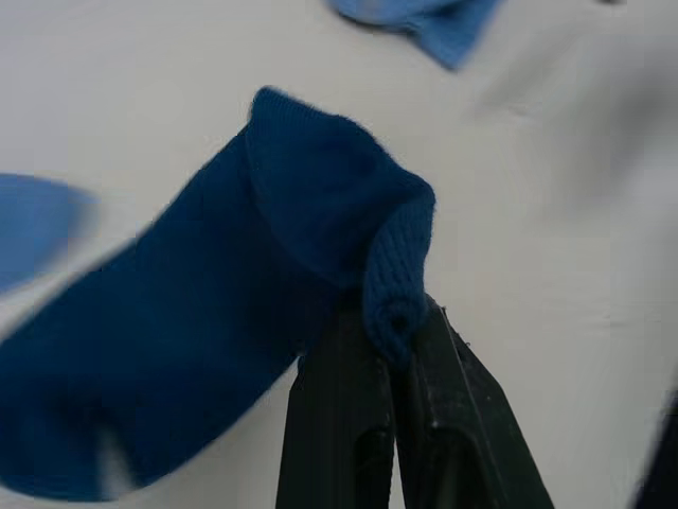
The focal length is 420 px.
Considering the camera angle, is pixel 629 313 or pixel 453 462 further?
pixel 629 313

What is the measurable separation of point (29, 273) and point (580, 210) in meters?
0.306

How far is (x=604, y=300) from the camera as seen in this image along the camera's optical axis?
0.813ft

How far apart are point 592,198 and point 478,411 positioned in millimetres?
271

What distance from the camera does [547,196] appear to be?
270 millimetres

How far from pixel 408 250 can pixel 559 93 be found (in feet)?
1.024

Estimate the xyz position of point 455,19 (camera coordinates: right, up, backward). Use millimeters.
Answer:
(84, 169, -300)

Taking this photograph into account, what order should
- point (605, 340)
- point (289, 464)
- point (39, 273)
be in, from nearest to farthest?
point (289, 464) → point (39, 273) → point (605, 340)

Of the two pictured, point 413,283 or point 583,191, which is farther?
point 583,191

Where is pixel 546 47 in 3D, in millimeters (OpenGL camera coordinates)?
(169, 168, -338)

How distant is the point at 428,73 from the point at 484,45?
0.067m

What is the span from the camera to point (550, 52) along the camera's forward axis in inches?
13.23

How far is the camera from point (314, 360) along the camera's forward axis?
2.65 inches

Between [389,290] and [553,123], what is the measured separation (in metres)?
0.293

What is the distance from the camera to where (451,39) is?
299 millimetres

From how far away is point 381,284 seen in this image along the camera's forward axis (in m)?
0.071

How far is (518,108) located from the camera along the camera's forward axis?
11.81 inches

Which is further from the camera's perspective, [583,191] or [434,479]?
[583,191]

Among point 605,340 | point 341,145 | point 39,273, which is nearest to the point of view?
point 341,145

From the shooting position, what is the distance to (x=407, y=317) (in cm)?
6.8

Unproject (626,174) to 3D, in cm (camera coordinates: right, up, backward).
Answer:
(20.6, 5.6, -29.5)

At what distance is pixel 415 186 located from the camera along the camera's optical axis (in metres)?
0.091

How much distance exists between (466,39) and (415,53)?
0.041 m
